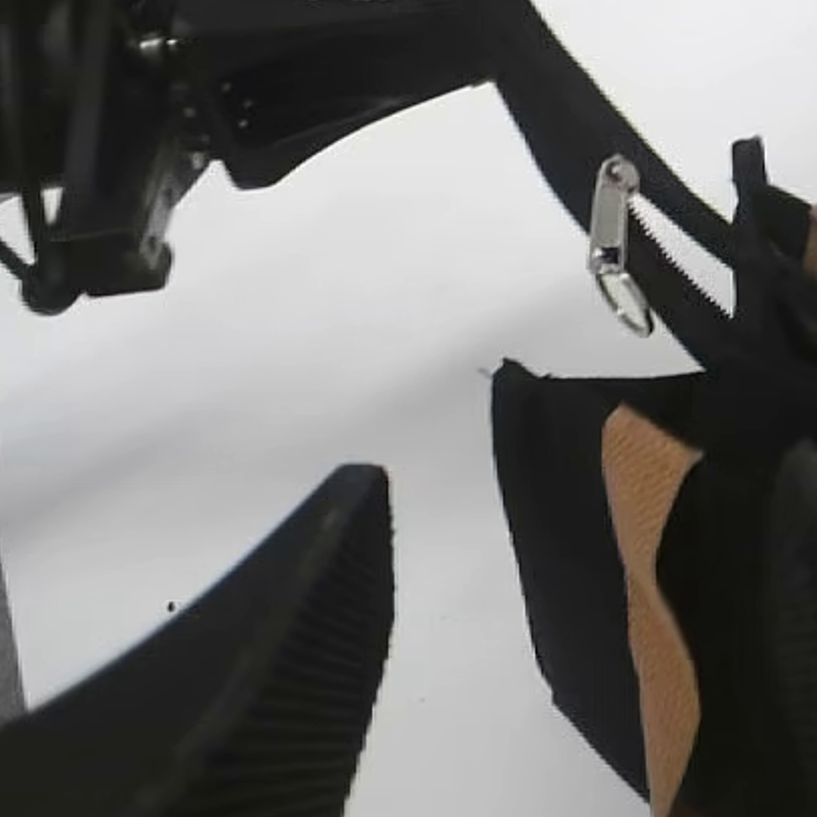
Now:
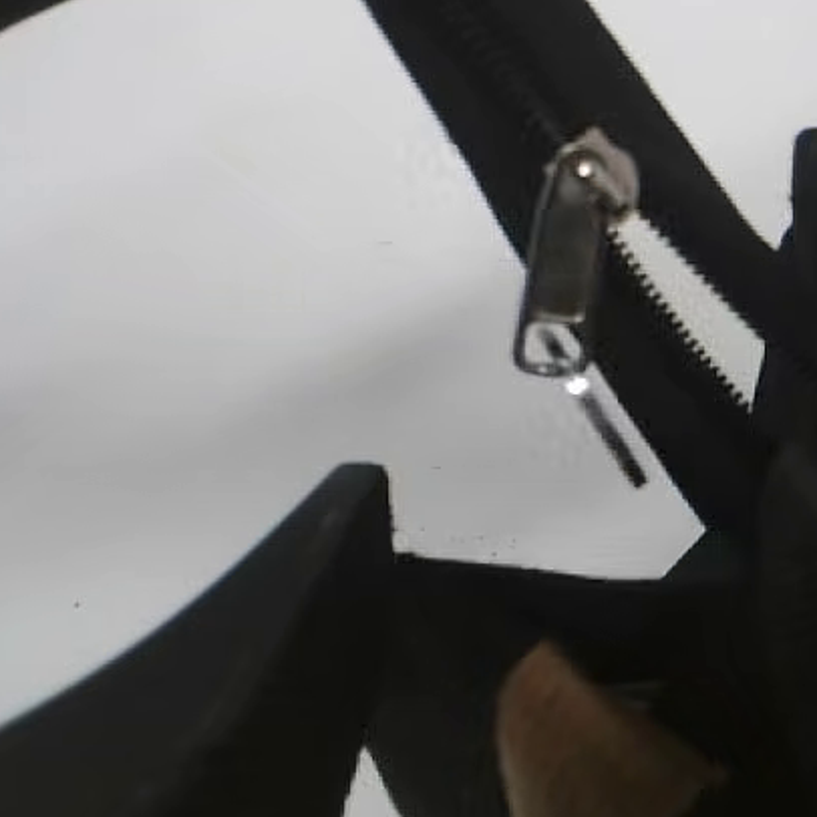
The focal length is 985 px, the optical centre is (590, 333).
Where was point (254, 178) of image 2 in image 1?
[363, 251]
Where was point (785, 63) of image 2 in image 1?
[752, 130]
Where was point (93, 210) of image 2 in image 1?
[246, 286]
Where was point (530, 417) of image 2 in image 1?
hidden
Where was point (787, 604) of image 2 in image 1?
on the gripper
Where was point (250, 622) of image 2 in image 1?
on the gripper
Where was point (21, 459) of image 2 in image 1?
[217, 461]
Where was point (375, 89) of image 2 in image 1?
[446, 180]
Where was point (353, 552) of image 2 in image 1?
on the gripper
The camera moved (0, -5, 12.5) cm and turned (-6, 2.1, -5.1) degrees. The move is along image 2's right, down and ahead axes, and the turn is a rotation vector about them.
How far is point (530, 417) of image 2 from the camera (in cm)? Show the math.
In image 1: hidden, so can't triangulate
Depth by eye ≈ 33.9 cm
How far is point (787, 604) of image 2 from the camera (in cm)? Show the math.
In image 1: it moves with the camera, so can't triangulate
Depth by eye ≈ 11.1 cm
